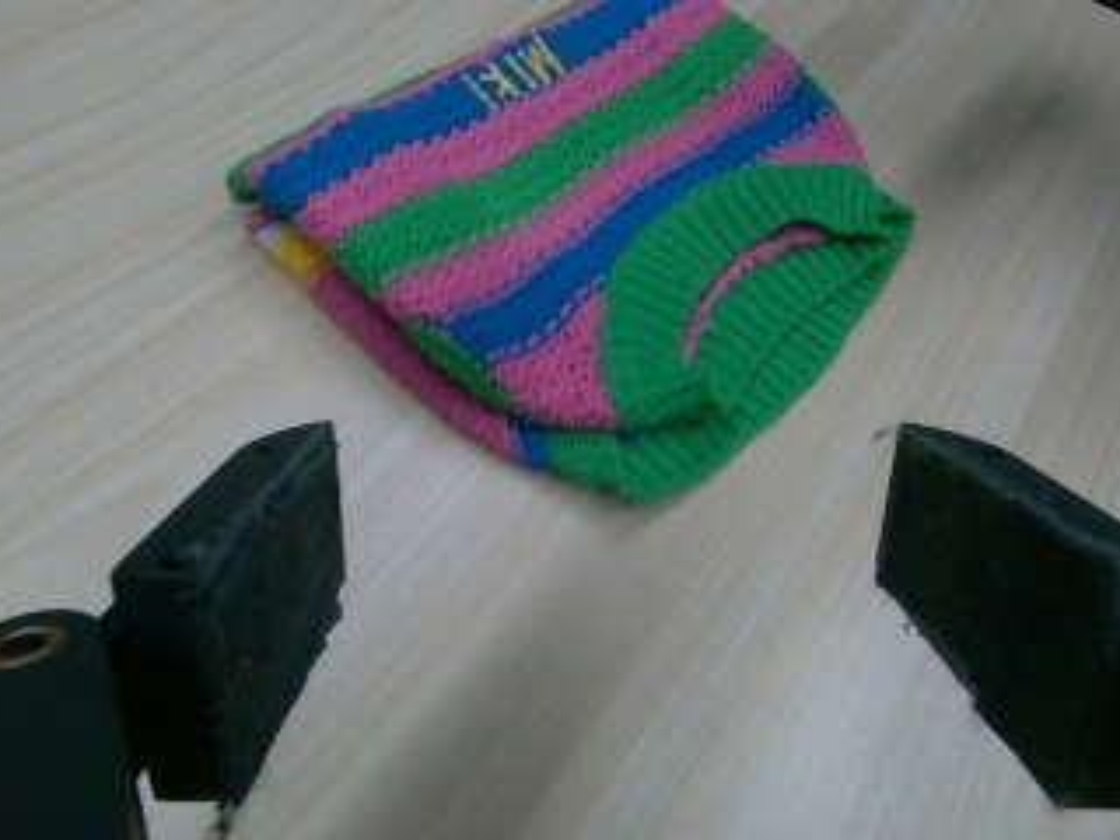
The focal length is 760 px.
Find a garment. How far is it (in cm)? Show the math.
Location: (589, 225)
Endpoints: (443, 67), (785, 409)
Size in the image = sqrt((785 - 443)**2 + (409 - 67)**2) = 484 px
Physical size ~ 13.0 cm
Distance = focal length * physical size / size in the image = 760 * 13.0 / 484 = 20.4 cm
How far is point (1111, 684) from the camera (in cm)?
6.6
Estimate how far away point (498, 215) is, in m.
0.194
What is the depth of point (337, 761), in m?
0.139
